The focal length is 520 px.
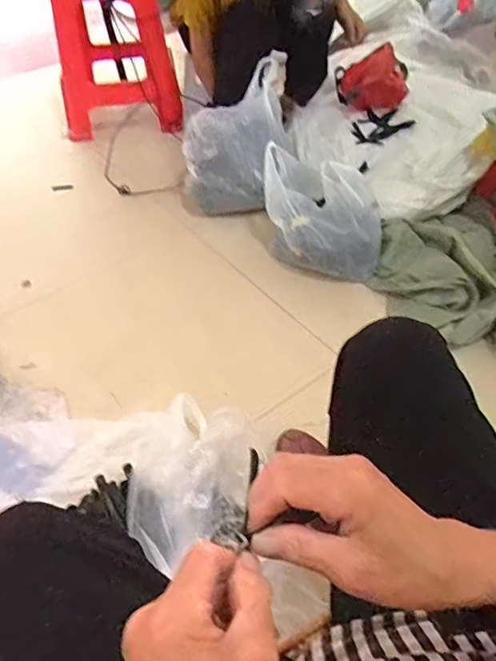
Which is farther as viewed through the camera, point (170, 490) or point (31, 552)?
point (170, 490)

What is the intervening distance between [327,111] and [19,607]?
4.862 ft

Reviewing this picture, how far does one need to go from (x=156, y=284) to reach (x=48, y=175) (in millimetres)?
700

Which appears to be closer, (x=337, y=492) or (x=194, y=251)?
(x=337, y=492)

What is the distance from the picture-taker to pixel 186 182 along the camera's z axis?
151.5 cm

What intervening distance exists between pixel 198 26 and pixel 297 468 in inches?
60.94

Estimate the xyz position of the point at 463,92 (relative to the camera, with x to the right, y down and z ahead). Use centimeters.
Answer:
(58.7, -64.8, 141.2)

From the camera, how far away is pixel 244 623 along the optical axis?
0.25 metres

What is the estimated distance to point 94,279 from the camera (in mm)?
1359

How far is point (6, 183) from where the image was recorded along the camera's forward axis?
1729mm

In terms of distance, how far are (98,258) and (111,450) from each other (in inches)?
23.47

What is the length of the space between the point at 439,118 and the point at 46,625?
1554 mm

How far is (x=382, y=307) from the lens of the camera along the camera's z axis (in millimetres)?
1237

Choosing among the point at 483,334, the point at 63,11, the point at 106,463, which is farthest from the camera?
the point at 63,11

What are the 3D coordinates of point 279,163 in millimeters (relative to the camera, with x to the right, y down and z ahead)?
(81, -425, 1322)

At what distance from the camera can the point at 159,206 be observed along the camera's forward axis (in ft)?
4.99

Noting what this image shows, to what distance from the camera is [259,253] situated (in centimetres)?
137.0

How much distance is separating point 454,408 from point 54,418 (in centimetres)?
81.2

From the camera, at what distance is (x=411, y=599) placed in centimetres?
27.2

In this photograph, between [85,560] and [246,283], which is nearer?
[85,560]

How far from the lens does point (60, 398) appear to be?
1.08 meters

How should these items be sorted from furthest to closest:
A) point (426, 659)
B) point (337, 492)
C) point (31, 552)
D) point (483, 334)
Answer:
point (483, 334) > point (31, 552) > point (426, 659) > point (337, 492)

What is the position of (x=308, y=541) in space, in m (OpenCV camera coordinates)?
(0.033, 0.117, 0.287)
